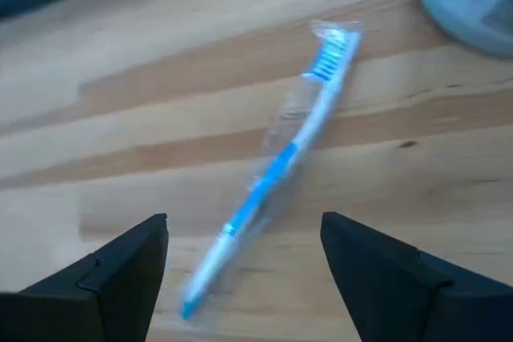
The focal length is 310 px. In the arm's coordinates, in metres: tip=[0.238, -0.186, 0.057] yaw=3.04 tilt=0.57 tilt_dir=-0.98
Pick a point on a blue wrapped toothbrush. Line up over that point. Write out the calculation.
Blue wrapped toothbrush: pixel (276, 171)
Spot straight below the gripper: (286, 211)
Gap right in the image ≈ -0.004 m
Gap up in the image ≈ 0.023 m
Image right, in the arm's axes = (cos(yaw), sin(yaw)) = (cos(3.04), sin(3.04)) = (-0.995, 0.101)
Image up, in the arm's axes = (-sin(yaw), cos(yaw)) = (-0.101, -0.995)
Move = gap right · image right + gap up · image up = -0.004 · (-0.995, 0.101) + 0.023 · (-0.101, -0.995) = (0.002, -0.023) m
Target = tip + move = (0.238, -0.186) + (0.002, -0.023) = (0.240, -0.209) m
Length of the move = √(0.002² + (-0.023)²) = 0.023 m
Lined up before the move (within 0.02 m)? 0.023 ≥ 0.02, so no
